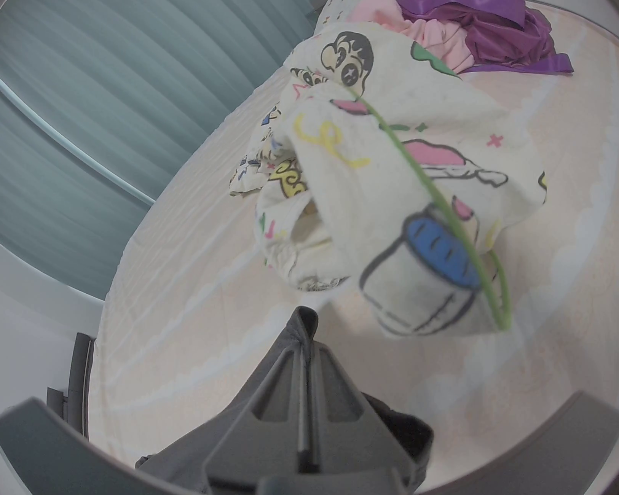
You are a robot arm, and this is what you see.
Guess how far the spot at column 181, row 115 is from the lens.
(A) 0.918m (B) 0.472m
A
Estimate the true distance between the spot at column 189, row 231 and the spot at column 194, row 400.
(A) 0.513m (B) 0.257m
B
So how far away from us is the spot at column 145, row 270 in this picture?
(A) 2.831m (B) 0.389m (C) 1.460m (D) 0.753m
B
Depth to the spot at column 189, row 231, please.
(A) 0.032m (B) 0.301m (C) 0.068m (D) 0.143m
B
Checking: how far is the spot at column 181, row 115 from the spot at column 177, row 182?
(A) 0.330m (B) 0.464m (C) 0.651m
C
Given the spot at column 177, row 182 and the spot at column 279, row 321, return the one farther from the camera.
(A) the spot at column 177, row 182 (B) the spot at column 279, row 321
A
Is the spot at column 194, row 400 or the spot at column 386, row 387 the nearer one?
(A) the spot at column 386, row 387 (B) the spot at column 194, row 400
A
